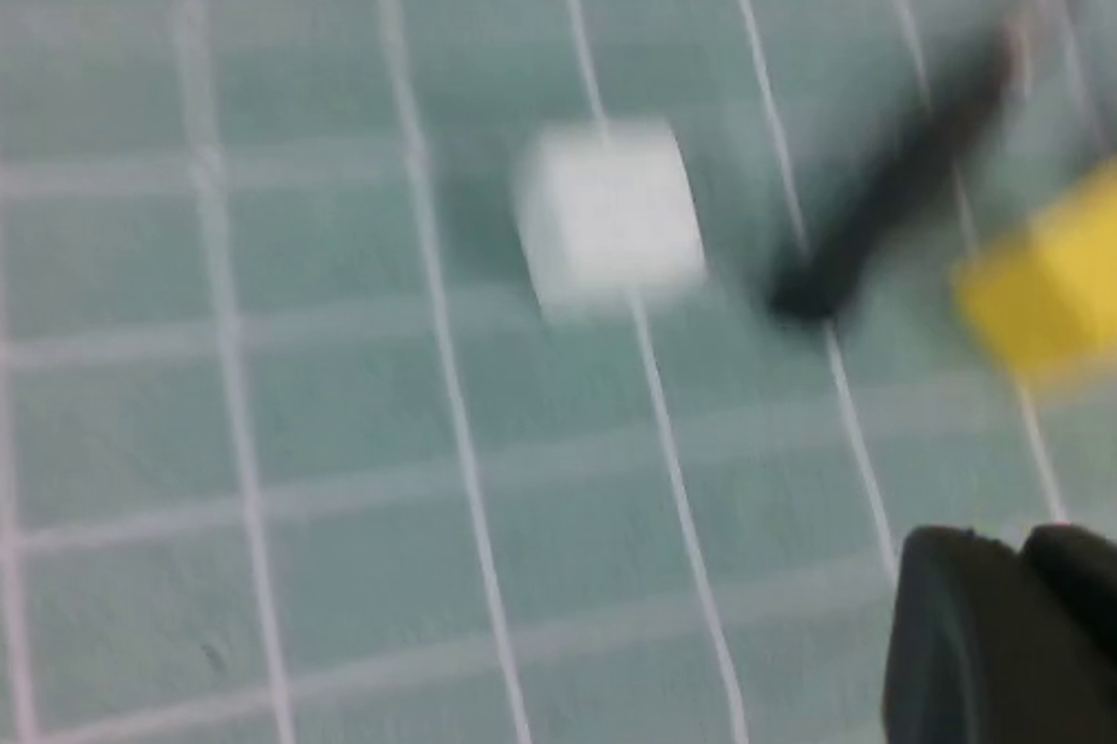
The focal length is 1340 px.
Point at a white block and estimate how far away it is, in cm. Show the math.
Pixel: (608, 210)
Edge pixels: (520, 234), (691, 198)
Apparent size = √((691 − 520)² + (234 − 198)²) = 175 px
Physical size ≈ 4.2 cm
Depth = focal length × physical size / apparent size = 1340 × 4.2 / 175 = 32.2 cm
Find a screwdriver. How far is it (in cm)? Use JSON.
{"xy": [892, 182], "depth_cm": 36.2}
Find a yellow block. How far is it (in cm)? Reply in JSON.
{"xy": [1078, 270], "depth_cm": 32.4}
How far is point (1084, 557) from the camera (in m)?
0.10
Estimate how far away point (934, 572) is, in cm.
10.6
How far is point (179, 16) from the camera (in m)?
0.34
